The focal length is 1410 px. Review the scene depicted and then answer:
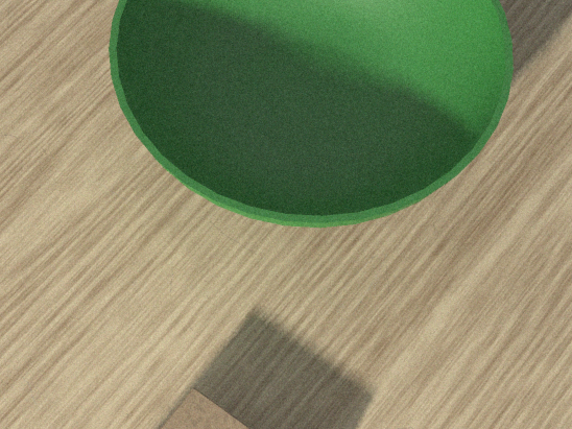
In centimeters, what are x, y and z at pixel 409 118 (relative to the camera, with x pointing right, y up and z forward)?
(5.1, 3.9, 57.9)

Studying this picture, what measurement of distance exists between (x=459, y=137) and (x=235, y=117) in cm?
9.3

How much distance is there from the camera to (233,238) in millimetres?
556

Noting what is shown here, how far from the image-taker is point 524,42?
0.606 meters

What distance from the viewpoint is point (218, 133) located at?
0.573 meters

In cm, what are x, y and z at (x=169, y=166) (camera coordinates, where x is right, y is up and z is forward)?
(-4.3, 1.8, 51.7)

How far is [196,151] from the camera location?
560mm

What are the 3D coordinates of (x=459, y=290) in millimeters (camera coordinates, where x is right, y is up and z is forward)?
(67, -29, 549)

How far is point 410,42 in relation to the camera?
0.590m

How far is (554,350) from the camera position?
0.538m

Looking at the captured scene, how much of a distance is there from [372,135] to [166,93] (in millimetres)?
85

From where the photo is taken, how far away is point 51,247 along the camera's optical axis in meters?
0.551

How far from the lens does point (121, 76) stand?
21.18 inches

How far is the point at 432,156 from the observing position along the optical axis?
556 millimetres
